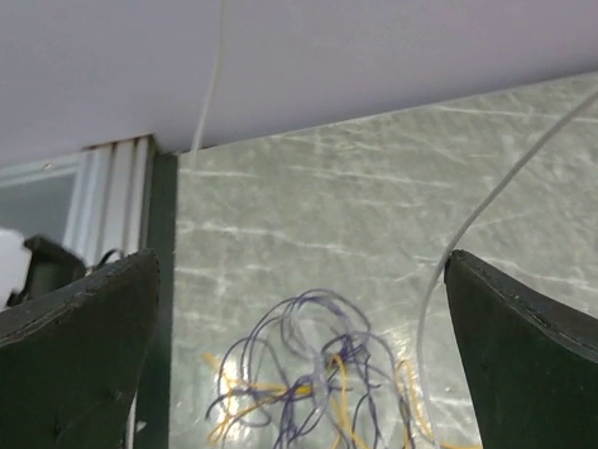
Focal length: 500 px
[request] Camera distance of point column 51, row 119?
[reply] 62.2 cm.
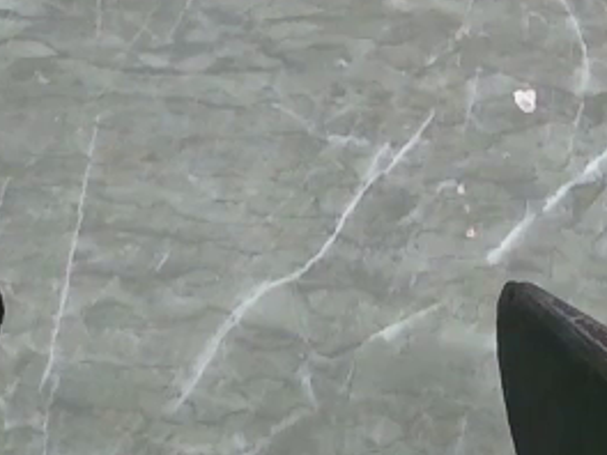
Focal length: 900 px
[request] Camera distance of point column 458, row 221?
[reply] 27.8 cm.
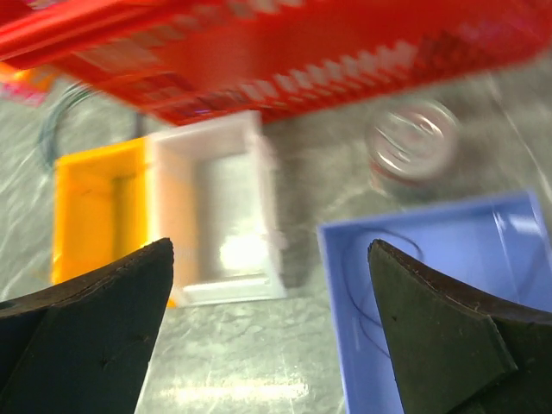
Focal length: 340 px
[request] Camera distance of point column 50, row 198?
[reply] 48.0 cm.
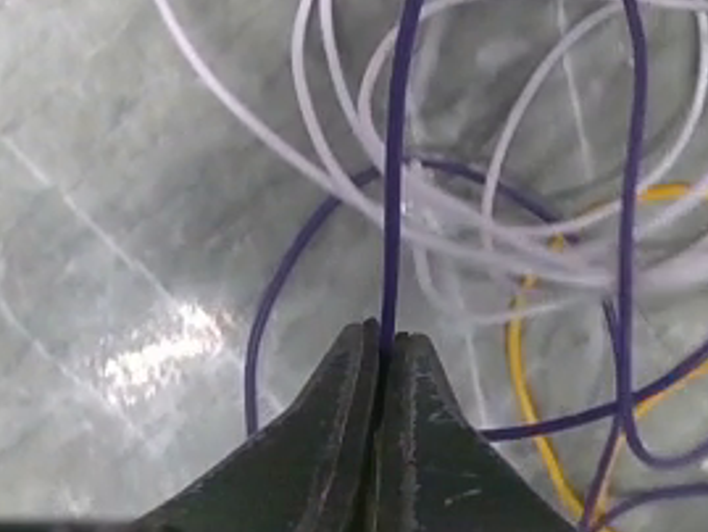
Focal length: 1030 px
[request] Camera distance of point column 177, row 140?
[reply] 18.0 cm.
